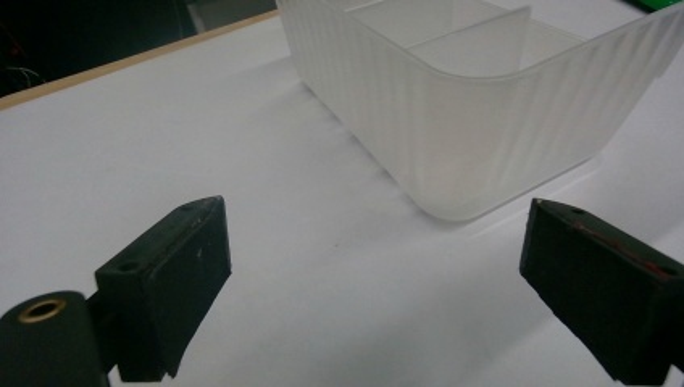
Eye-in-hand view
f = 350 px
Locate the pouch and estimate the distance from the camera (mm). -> I can't see the pouch here.
Which of these is closer to the viewer: the spot at [205, 187] or the tray @ [486, 121]? -> The tray @ [486, 121] is closer.
camera to the spot at [467, 123] distance pls -> That's 139 mm.
